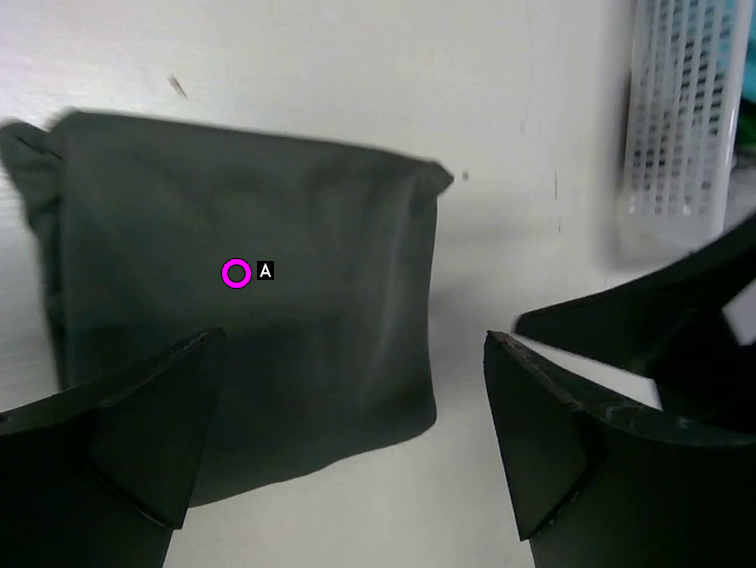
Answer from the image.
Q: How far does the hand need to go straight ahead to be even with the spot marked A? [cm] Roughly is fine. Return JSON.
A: {"value_cm": 9}
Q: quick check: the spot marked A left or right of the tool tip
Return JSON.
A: {"value": "left"}
